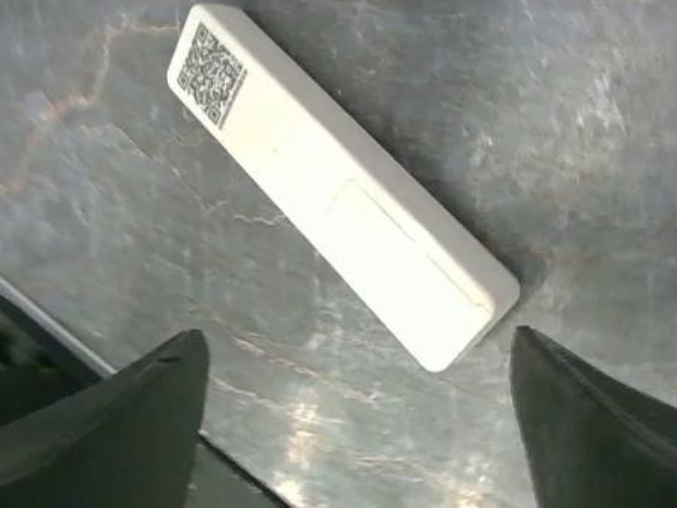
Which has more distance from the camera: the spot at (300, 342) or the spot at (3, 267)? Use a full sentence.
As for the spot at (3, 267) and the spot at (300, 342), the farther away is the spot at (3, 267).
Which has more distance from the camera: the spot at (330, 348) or the spot at (159, 204)? Use a full sentence.
As for the spot at (159, 204) and the spot at (330, 348), the farther away is the spot at (159, 204).
Which has more distance from the camera: the spot at (599, 417) or the spot at (225, 382)? Use a full sentence.
As for the spot at (225, 382) and the spot at (599, 417), the farther away is the spot at (225, 382).
Let me know the depth of the spot at (623, 17). Use a full sentence.
From the viewpoint of this photo, the spot at (623, 17) is 163 millimetres away.
Distance, the spot at (225, 382) to the spot at (599, 417)? Use a full sentence.
The distance of the spot at (225, 382) from the spot at (599, 417) is about 228 millimetres.
